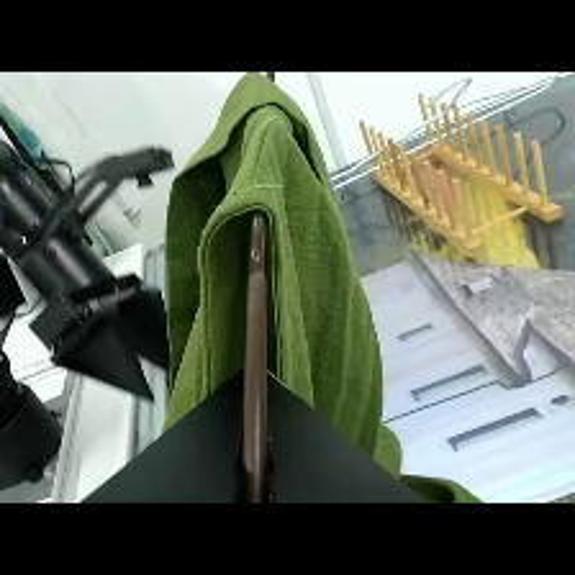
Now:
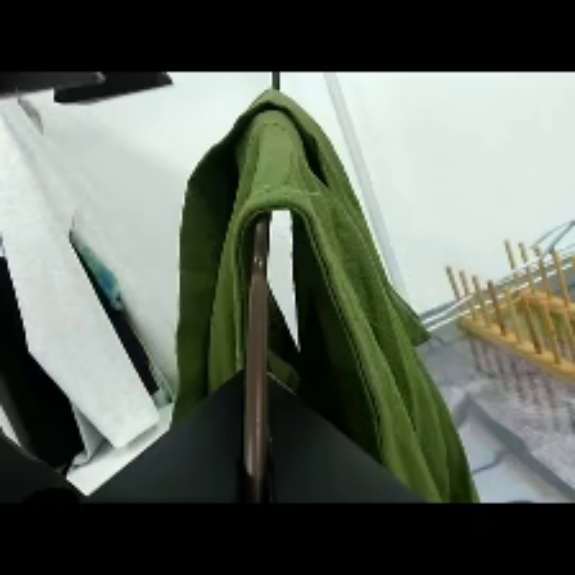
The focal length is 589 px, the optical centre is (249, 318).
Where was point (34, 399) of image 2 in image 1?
out of view
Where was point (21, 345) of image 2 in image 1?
out of view
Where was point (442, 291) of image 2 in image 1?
[358, 145]
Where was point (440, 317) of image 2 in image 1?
[354, 171]
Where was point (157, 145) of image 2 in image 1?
out of view
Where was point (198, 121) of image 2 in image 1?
out of view
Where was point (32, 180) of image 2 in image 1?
out of view
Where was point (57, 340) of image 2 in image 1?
out of view
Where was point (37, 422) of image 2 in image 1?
out of view
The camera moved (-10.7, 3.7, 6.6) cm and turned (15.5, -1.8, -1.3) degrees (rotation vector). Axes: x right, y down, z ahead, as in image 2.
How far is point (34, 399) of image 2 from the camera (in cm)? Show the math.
In image 1: out of view, so can't triangulate
Depth ~ 113.6 cm
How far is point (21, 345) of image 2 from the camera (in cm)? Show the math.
In image 1: out of view, so can't triangulate
Depth ~ 110.8 cm
